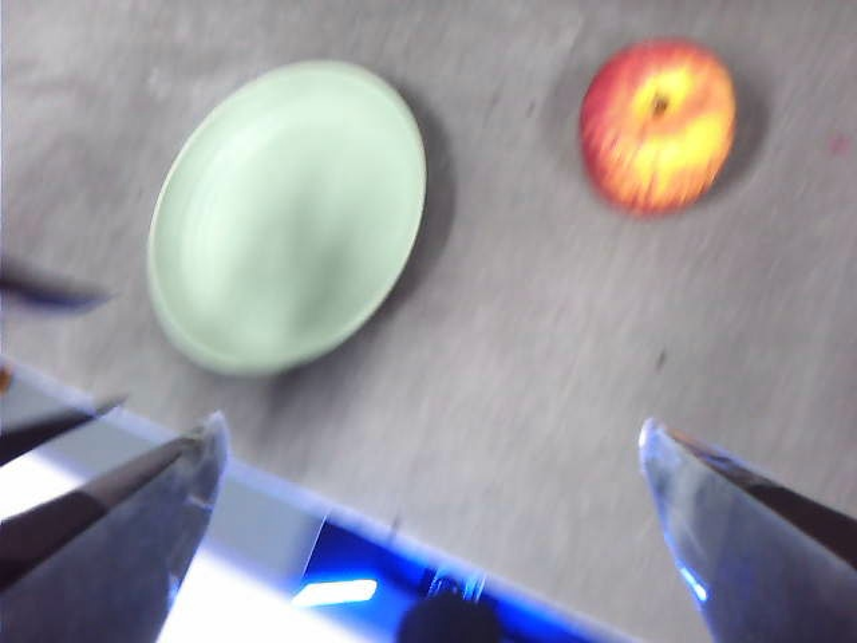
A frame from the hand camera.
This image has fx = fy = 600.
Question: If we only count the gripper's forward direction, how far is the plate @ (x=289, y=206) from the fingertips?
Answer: Looks like 29.3cm.

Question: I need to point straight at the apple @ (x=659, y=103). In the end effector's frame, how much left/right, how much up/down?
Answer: It's 9.8cm to the right and 6.4cm up.

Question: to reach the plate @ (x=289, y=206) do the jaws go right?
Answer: no

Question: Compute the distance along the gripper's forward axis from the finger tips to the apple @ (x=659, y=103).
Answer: About 17.1cm, forward only.

